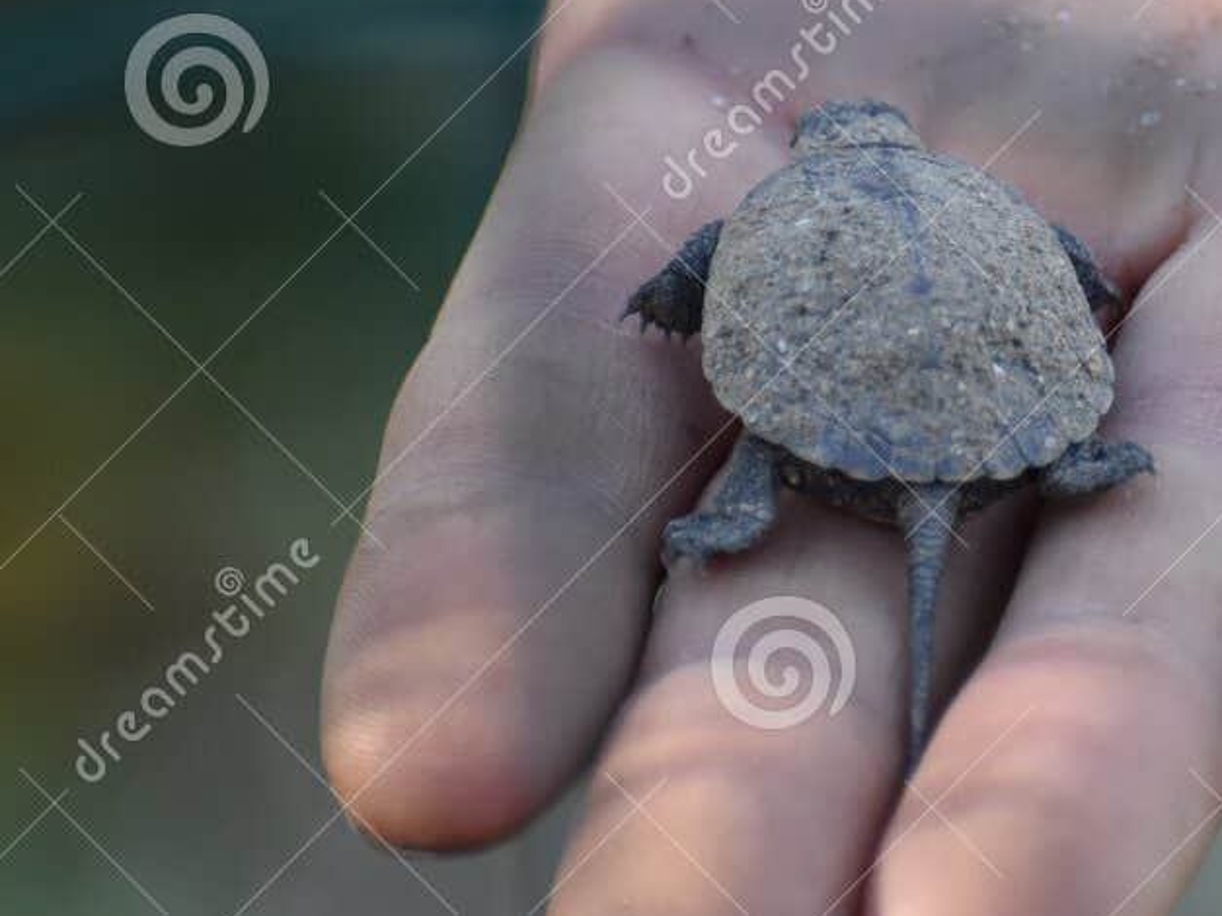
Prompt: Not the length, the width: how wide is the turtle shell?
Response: 27mm.

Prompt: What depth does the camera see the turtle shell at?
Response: 202mm.

